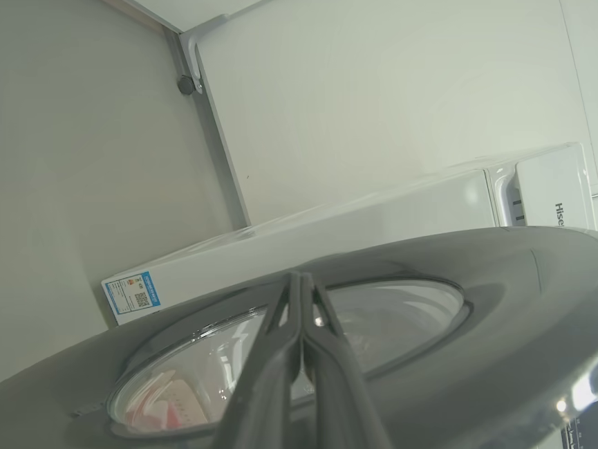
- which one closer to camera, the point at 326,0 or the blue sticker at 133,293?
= blue sticker at 133,293
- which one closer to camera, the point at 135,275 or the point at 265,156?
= point at 135,275
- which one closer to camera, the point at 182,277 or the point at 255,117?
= point at 182,277
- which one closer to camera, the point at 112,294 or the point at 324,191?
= point at 112,294
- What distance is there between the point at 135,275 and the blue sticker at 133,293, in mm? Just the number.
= 35
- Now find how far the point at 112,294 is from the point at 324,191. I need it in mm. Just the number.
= 554
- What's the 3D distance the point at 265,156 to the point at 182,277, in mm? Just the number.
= 523
